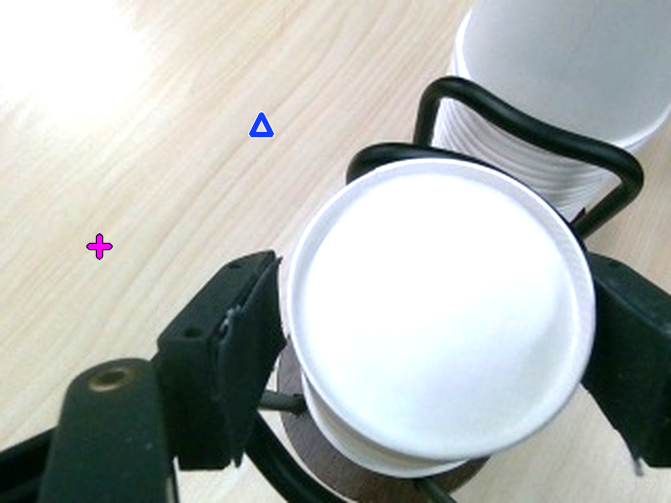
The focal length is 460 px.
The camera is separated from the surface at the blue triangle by 27.9 centimetres.
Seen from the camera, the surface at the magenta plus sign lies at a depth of 25.6 centimetres.
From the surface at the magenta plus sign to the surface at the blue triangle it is 11.3 centimetres.
